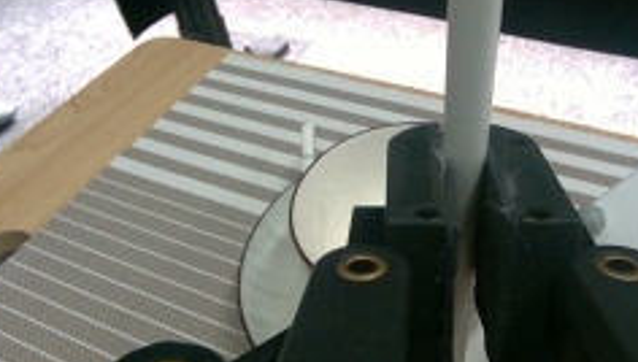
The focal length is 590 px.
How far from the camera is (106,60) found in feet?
5.72

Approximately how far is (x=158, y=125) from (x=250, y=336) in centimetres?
23.2

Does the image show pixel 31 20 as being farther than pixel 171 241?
Yes

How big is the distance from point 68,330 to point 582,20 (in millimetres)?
1143

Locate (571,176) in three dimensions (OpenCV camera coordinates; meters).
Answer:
(0.166, -0.002, 0.367)

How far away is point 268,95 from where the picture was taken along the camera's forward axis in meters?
0.48

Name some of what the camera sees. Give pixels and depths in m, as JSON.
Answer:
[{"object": "plate", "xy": [352, 190], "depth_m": 0.315}, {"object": "thin white stick", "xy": [477, 22], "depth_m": 0.078}]

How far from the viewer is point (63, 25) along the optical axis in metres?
1.92

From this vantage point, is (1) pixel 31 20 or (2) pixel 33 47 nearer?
(2) pixel 33 47

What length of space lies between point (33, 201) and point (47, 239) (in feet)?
0.14

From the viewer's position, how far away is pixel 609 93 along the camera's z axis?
128.9 cm

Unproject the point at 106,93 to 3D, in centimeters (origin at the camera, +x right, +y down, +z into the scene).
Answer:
(-17.2, -7.3, 51.2)

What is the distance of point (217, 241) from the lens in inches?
14.92

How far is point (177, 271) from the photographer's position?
36.8 centimetres

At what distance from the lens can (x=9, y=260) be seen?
0.40 meters

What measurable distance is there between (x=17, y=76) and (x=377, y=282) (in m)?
1.89

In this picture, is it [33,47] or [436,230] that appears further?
[33,47]

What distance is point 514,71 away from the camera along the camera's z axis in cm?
138.8
